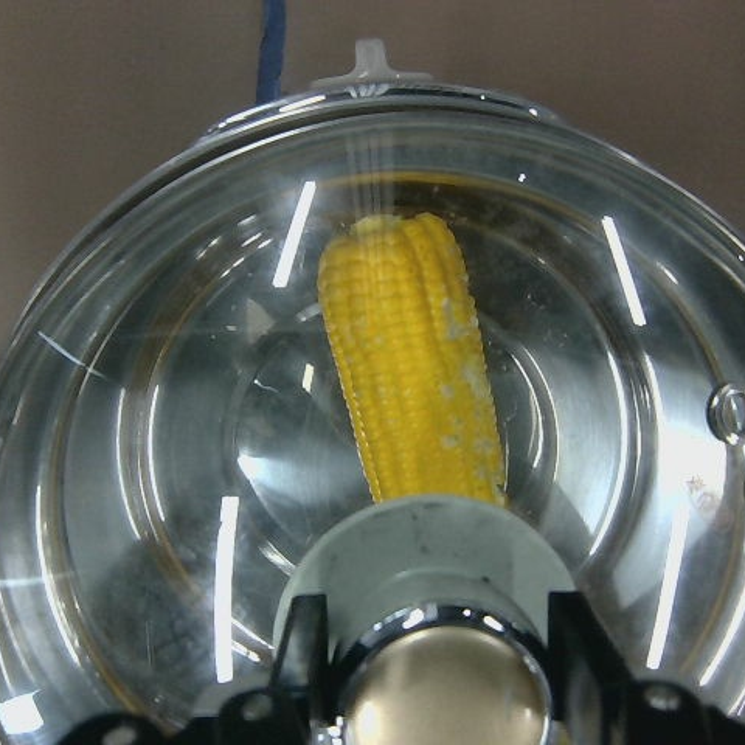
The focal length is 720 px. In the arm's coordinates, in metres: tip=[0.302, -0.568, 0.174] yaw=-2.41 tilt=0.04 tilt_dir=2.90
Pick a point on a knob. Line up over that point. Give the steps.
Knob: at (444, 693)
Going straight down, the gripper lands at: (438, 637)
Gap right in the picture ≈ -0.002 m
Gap up in the picture ≈ 0.003 m
Picture right, in the arm's axes = (cos(yaw), sin(yaw)) = (cos(-2.41), sin(-2.41)) = (-0.744, -0.668)
Picture up, in the arm's axes = (-sin(yaw), cos(yaw)) = (0.668, -0.744)
Move = gap right * picture right + gap up * picture up = -0.002 * (-0.744, -0.668) + 0.003 * (0.668, -0.744) = (0.003, -0.001) m
Target = tip + move = (0.302, -0.568) + (0.003, -0.001) = (0.305, -0.569) m
Distance to move = sqrt(0.003^2 + (-0.001)^2) = 0.003 m
Lined up before moving (within 0.02 m)? 0.003 < 0.02, so yes
